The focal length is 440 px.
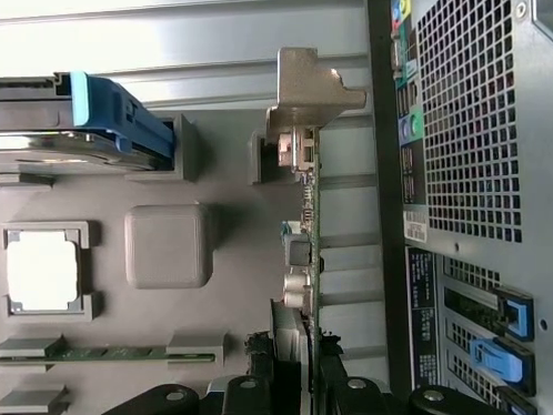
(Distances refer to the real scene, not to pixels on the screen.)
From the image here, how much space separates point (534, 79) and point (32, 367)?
29.7cm

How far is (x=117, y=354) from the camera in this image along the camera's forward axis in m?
0.270

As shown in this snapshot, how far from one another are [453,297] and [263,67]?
0.189 m

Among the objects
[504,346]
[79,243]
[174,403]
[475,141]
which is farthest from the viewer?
[79,243]

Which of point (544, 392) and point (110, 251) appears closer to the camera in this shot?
point (544, 392)

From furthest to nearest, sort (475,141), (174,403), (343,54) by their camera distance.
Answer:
(343,54) → (475,141) → (174,403)

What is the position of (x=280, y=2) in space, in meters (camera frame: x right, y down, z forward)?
(0.002, -0.135, 0.292)

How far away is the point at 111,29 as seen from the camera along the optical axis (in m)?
0.290

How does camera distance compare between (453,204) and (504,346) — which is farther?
(453,204)

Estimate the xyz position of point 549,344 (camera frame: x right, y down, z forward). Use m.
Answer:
(0.091, 0.046, 0.144)

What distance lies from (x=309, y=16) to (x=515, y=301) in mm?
220

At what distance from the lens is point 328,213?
0.297m

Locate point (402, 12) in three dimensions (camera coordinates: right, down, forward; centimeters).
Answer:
(7.4, -11.4, 26.0)

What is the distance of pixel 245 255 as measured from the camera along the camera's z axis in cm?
29.1

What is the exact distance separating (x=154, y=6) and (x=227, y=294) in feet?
0.647

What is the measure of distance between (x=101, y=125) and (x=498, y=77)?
142 mm

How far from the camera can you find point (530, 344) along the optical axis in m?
0.153

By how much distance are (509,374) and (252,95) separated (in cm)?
21.6

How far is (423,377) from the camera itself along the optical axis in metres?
0.285

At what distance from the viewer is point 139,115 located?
17.7 cm

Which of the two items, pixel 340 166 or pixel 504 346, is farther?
pixel 340 166

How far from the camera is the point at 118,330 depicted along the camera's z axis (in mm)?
288

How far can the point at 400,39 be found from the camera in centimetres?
26.4
